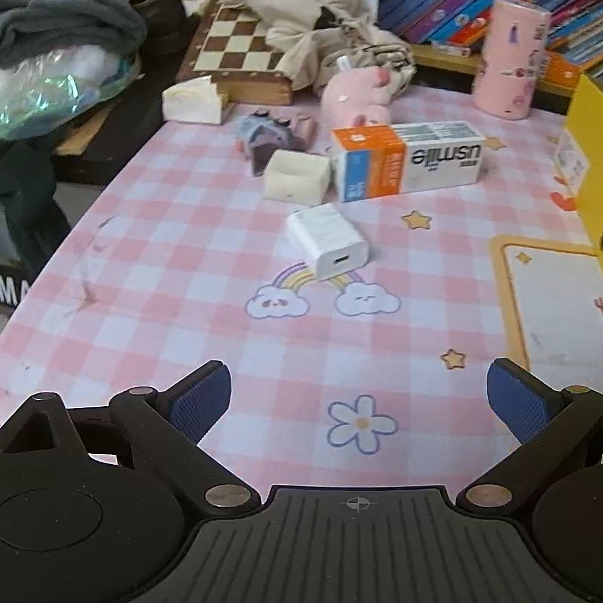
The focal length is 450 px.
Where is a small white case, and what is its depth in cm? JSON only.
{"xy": [298, 177], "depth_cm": 36.8}
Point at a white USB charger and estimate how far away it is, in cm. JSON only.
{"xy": [325, 243], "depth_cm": 31.3}
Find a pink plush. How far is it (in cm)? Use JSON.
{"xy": [356, 93], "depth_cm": 42.9}
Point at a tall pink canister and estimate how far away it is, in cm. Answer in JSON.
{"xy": [510, 58], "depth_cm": 52.1}
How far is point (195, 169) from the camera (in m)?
0.414
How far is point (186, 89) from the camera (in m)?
0.463
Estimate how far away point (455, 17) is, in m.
0.631
